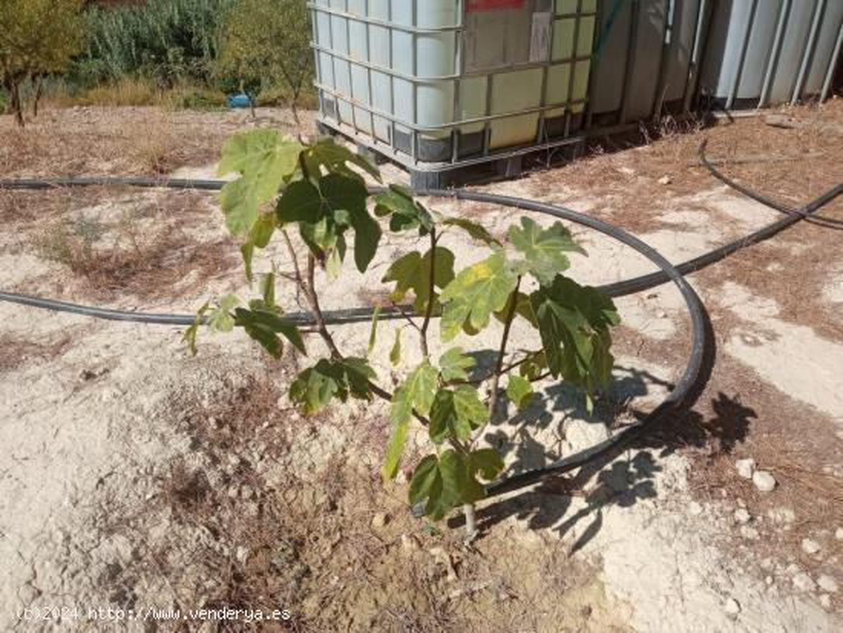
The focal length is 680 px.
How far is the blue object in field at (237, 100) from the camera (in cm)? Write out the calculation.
Opposite edges: (226, 100), (251, 100)
Physical size ~ 35.3 cm
Size in the image = 251 - 226 = 25 px
Depth = focal length * physical size / size in the image = 680 * 35.3 / 25 = 960.2 cm
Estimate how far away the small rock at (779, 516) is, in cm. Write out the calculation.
Opposite edges: (767, 514), (795, 516)
Physical size ~ 11.0 cm
Size in the image = sqrt((795 - 767)**2 + (516 - 514)**2) = 28 px
Depth = focal length * physical size / size in the image = 680 * 11.0 / 28 = 267.1 cm
